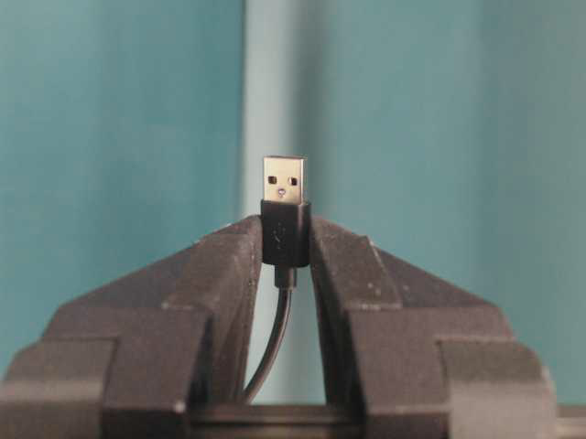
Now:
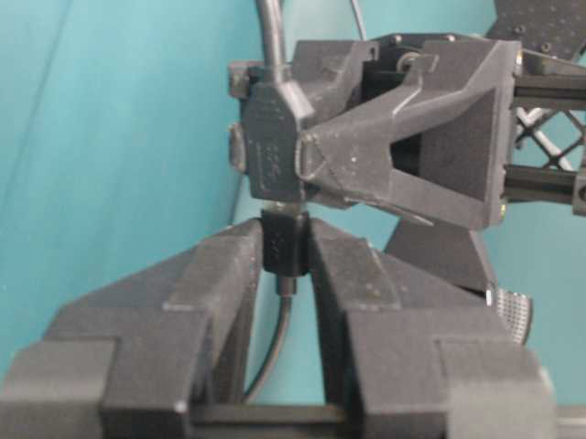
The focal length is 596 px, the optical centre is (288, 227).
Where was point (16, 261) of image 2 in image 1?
[14, 80]
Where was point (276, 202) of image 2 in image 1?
moved
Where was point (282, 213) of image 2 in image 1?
moved
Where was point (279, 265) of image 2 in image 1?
moved
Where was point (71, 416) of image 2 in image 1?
on the gripper
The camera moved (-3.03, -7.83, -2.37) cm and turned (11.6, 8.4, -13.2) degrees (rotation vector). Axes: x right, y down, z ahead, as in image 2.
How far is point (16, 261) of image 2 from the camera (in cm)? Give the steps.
In image 1: (14, 80)
Lens distortion: small
Corrected for the turn = (14, 80) rotated by (-11.6, -8.4, 13.2) degrees = (-56, 126)
Disparity in y = 126 - 261 = -135 px
Pixels from centre = 126 - 227 = -101 px
Depth = (focal length * move down - pixels from centre * move ahead) / disparity = (596 * (-7.83) - (-101) * (-2.37)) / (-135) = (-4666.68 - 239.37) / (-135) = -4906.05 / (-135) = 36.3 cm
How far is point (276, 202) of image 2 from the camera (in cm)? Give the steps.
In image 1: it moved, so can't triangulate
Depth ~ 15.9 cm
